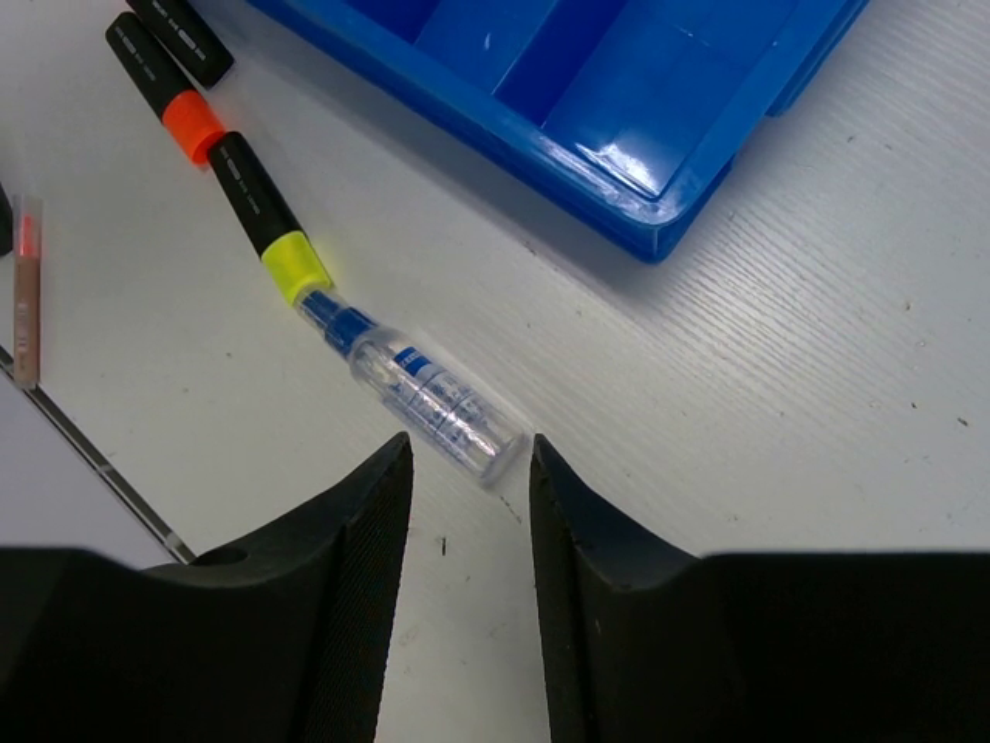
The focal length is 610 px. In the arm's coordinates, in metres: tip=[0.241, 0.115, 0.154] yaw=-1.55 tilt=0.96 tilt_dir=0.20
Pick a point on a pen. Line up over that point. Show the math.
Pen: pixel (25, 205)
Spot straight below the gripper: (558, 432)
Gap right in the picture ≈ -0.336 m
Gap up in the picture ≈ 0.136 m
Picture right, in the arm's axes = (cos(yaw), sin(yaw)) = (cos(-1.55), sin(-1.55)) = (0.021, -1.000)
Picture up, in the arm's axes = (-sin(yaw), cos(yaw)) = (1.000, 0.021)
Move = gap right × picture right + gap up × picture up = -0.336 × (0.021, -1.000) + 0.136 × (1.000, 0.021) = (0.129, 0.339) m
Target = tip + move = (0.241, 0.115) + (0.129, 0.339) = (0.370, 0.454) m
Length of the move = √(0.129² + 0.339²) = 0.363 m
Lined up already (within 0.02 m)? 0.363 ≥ 0.02, so no
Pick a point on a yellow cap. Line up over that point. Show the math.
Yellow cap: pixel (294, 263)
Spot straight below the gripper: (558, 432)
Gap right in the picture ≈ -0.133 m
Gap up in the picture ≈ 0.084 m
Picture right, in the arm's axes = (cos(yaw), sin(yaw)) = (cos(-1.55), sin(-1.55)) = (0.021, -1.000)
Picture up, in the arm's axes = (-sin(yaw), cos(yaw)) = (1.000, 0.021)
Move = gap right × picture right + gap up × picture up = -0.133 × (0.021, -1.000) + 0.084 × (1.000, 0.021) = (0.081, 0.135) m
Target = tip + move = (0.241, 0.115) + (0.081, 0.135) = (0.322, 0.250) m
Length of the move = √(0.081² + 0.135²) = 0.157 m
Lined up already (within 0.02 m)? 0.157 ≥ 0.02, so no
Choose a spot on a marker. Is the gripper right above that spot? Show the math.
Marker: pixel (163, 84)
Spot straight below the gripper: (558, 432)
Gap right in the picture ≈ -0.219 m
Gap up in the picture ≈ 0.190 m
Picture right, in the arm's axes = (cos(yaw), sin(yaw)) = (cos(-1.55), sin(-1.55)) = (0.021, -1.000)
Picture up, in the arm's axes = (-sin(yaw), cos(yaw)) = (1.000, 0.021)
Move = gap right × picture right + gap up × picture up = -0.219 × (0.021, -1.000) + 0.190 × (1.000, 0.021) = (0.185, 0.223) m
Target = tip + move = (0.241, 0.115) + (0.185, 0.223) = (0.426, 0.338) m
Length of the move = √(0.185² + 0.223²) = 0.290 m
Lined up (within 0.02 m)? 0.290 ≥ 0.02, so no
